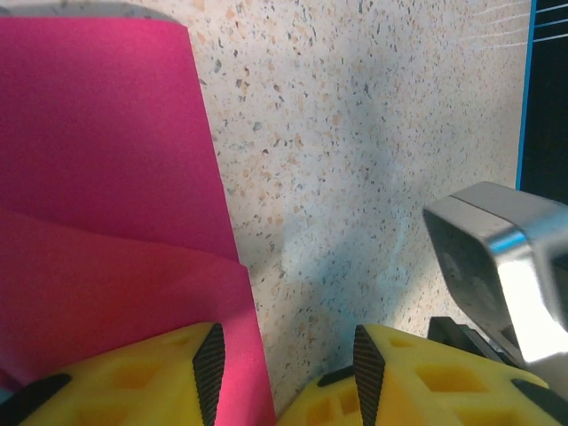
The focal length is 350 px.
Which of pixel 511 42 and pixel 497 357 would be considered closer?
pixel 497 357

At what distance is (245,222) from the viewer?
0.105 metres

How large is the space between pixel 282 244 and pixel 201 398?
56mm

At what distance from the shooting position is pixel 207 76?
9.0cm

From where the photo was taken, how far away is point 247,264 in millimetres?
108

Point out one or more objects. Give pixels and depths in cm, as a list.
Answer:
- folded pink paper (106, 177): 7.2 cm

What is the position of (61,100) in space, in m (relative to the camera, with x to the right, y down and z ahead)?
(-0.042, -0.021, 0.064)

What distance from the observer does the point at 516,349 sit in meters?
0.098

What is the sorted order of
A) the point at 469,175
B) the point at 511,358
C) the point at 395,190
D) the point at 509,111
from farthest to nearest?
the point at 509,111 → the point at 469,175 → the point at 395,190 → the point at 511,358

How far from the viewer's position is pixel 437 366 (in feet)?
0.224

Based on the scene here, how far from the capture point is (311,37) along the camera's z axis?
0.118 m

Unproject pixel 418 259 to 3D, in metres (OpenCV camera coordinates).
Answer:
(0.084, 0.030, 0.216)

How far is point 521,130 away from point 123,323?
55.5 cm

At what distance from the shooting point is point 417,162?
19.9 cm

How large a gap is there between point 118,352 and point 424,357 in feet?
0.206

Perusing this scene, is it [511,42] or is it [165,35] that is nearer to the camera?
[165,35]

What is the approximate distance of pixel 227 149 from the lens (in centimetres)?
9.7

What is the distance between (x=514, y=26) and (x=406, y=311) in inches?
13.13
